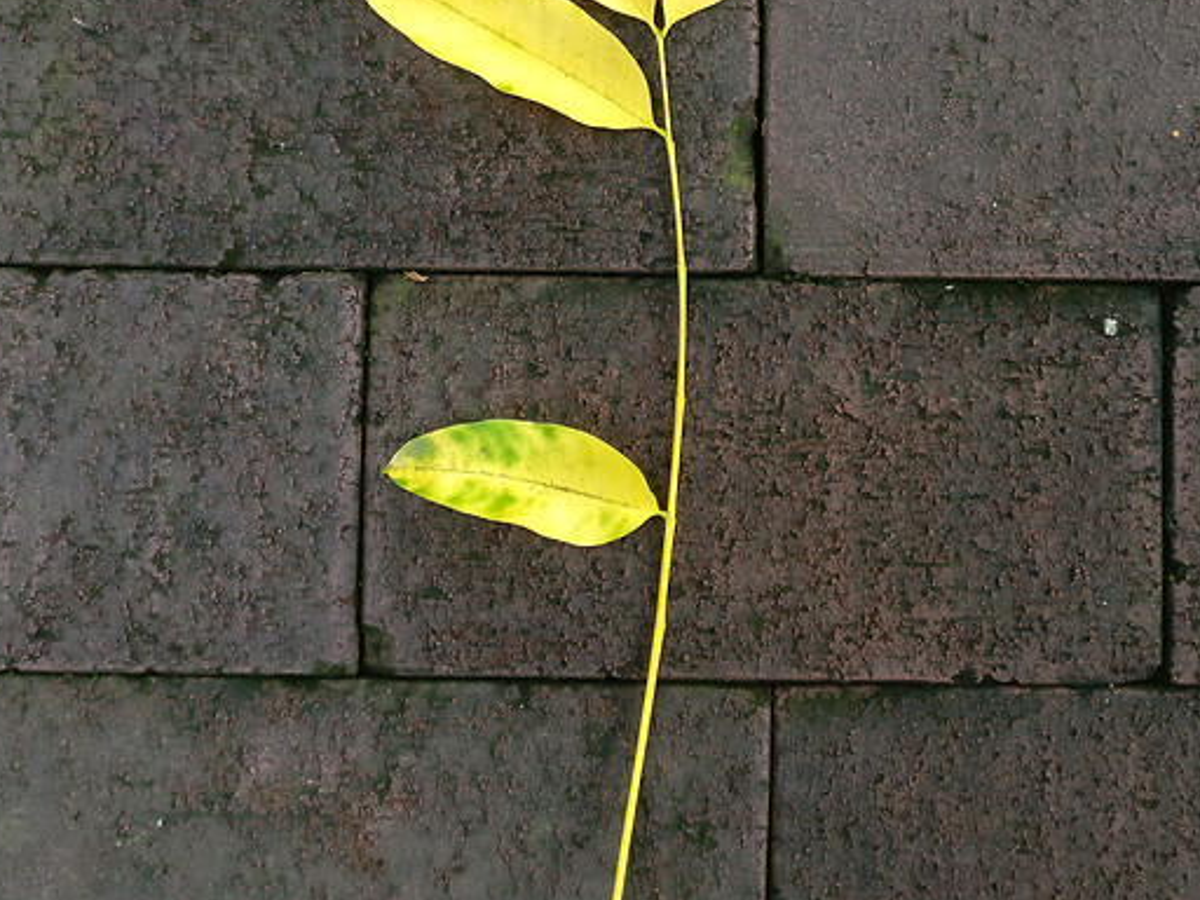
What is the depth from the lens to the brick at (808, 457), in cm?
43.8
